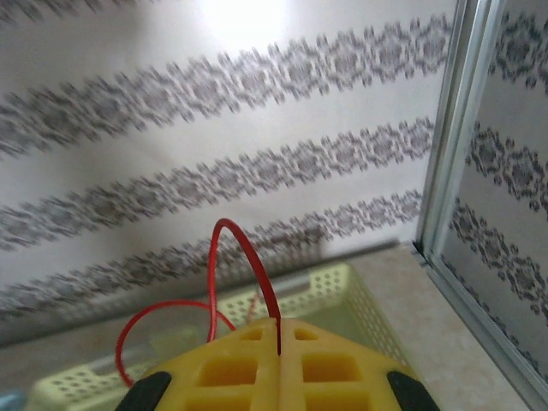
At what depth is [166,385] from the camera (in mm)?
60

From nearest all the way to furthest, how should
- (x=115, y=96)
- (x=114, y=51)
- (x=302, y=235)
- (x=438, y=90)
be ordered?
(x=114, y=51) < (x=115, y=96) < (x=438, y=90) < (x=302, y=235)

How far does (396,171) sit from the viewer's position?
0.545 meters

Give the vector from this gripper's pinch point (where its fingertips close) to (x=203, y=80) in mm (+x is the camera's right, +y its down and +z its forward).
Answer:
(-85, -188, 307)

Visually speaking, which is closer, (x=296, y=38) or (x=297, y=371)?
(x=297, y=371)

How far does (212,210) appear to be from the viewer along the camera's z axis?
515 mm

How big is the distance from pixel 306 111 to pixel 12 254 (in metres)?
0.468

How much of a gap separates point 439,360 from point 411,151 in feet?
0.998

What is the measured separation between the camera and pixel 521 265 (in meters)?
0.451

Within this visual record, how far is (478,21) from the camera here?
39.4cm

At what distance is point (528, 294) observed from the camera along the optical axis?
1.472 ft

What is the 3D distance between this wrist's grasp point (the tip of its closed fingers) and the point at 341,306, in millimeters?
464

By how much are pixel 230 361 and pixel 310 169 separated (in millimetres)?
451

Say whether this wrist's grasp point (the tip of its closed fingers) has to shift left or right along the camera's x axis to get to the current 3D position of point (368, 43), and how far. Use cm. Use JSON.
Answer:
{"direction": "right", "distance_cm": 11.6}

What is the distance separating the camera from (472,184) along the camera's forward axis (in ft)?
1.662

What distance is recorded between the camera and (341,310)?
0.526 metres

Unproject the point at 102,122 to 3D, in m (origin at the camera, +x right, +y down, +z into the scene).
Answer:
(-0.208, -0.105, 0.404)

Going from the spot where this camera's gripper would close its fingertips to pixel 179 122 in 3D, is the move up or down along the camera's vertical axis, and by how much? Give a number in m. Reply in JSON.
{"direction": "up", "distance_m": 0.144}

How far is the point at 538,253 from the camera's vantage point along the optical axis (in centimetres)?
42.0

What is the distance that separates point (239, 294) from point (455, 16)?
17.95 inches

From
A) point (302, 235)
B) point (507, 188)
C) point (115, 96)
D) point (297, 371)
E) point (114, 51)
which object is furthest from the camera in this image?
point (302, 235)

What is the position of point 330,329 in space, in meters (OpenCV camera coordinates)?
(0.085, 0.180, 0.503)

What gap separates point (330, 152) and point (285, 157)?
0.226ft

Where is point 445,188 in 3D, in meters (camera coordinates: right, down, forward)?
(0.280, -0.033, 0.546)

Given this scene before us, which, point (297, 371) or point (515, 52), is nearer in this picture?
point (297, 371)

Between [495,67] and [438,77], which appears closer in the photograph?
[495,67]

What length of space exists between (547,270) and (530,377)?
153 mm
